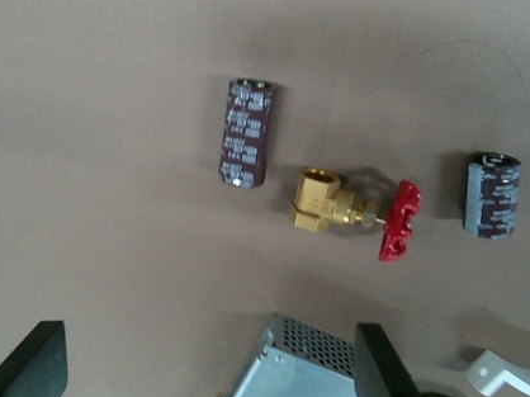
### What is the two-direction offset between the gripper axis and the capacitor near column 495, row 171?
right by 15.9 cm; up by 4.7 cm

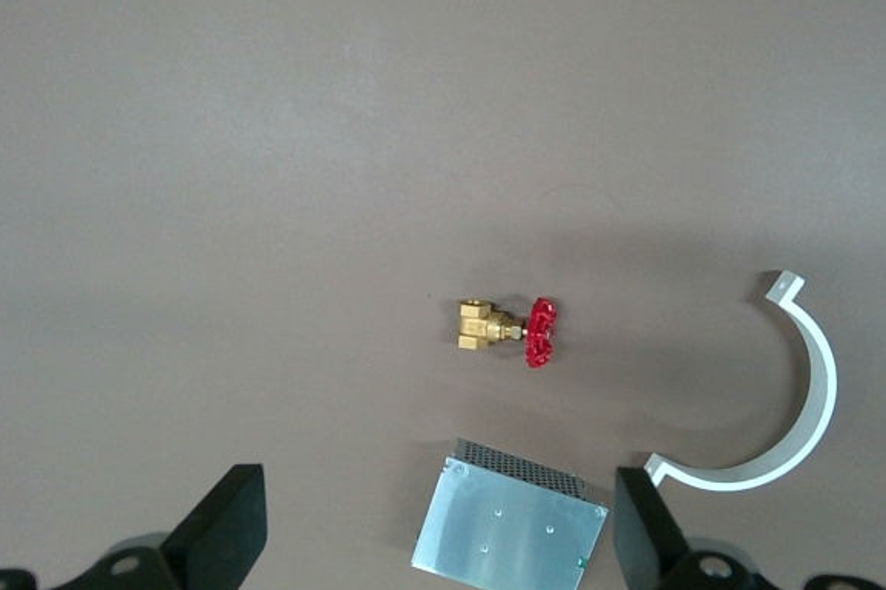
### What is the two-direction offset between the gripper axis and the grey box near column 511, row 529?
right by 3.6 cm; down by 15.9 cm

